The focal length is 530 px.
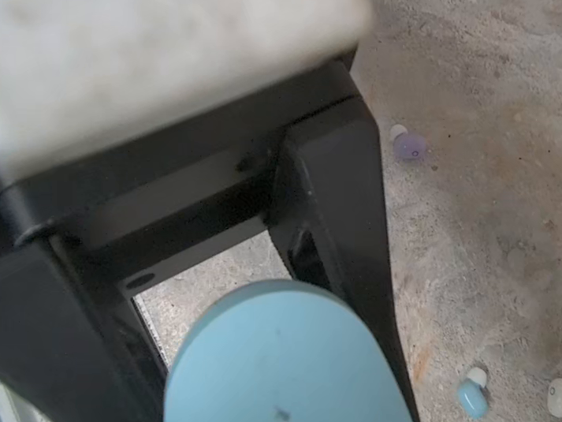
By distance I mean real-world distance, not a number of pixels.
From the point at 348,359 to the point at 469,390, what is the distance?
24.3cm

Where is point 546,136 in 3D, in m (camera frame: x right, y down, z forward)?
(0.188, -0.048, 0.341)

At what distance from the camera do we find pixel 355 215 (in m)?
0.114

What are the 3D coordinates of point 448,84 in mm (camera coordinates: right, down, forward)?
(124, -85, 367)

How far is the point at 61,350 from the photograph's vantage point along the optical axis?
4.03 inches

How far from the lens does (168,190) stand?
4.52 inches

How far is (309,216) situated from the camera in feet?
0.387

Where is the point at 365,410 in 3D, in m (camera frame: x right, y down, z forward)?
(0.016, 0.034, 0.096)

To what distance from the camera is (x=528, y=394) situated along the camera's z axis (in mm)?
307

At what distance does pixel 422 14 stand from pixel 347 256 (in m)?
0.322

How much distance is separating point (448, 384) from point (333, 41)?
12.38 inches

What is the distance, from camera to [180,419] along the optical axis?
0.095 m

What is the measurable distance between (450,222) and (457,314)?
0.058 metres

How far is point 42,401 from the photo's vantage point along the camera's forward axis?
0.102m

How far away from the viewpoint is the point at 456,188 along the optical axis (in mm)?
348

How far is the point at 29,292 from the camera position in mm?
102
